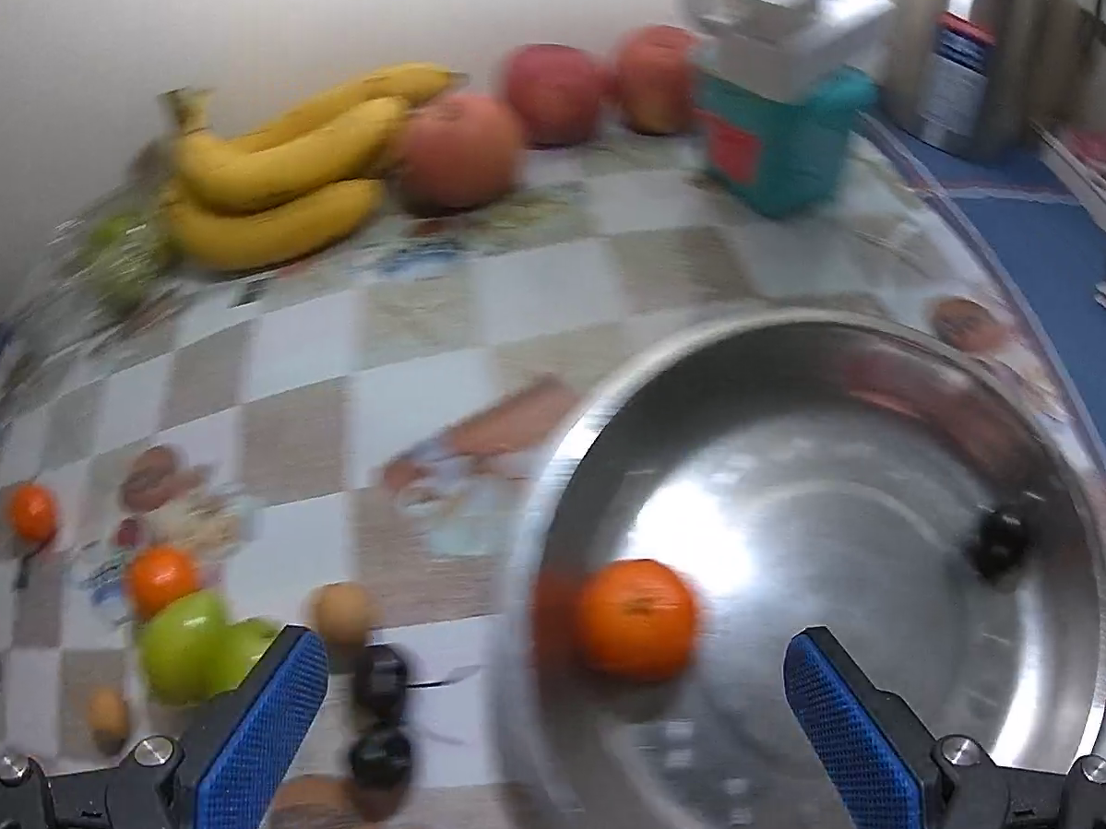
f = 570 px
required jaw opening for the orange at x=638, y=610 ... 1.4 in.
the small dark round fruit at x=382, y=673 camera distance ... 7.0 in.
